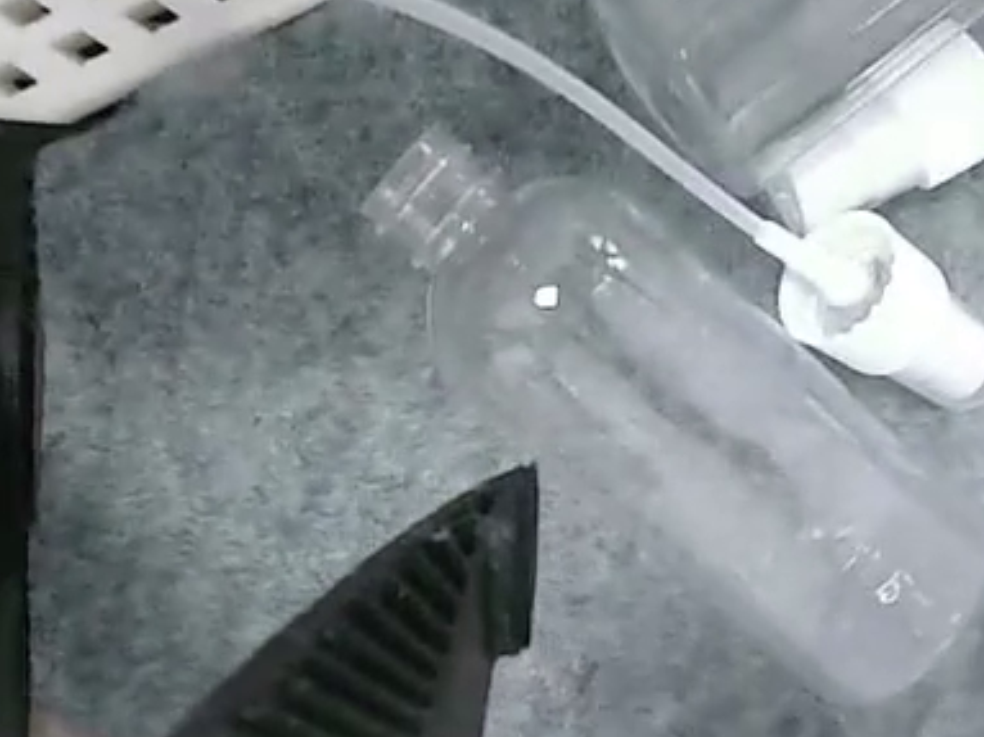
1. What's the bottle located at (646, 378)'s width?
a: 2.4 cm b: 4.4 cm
b
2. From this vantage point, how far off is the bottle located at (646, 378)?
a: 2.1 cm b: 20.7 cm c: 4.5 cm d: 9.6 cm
b
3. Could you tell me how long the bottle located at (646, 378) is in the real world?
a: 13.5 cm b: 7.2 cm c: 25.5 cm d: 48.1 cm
a
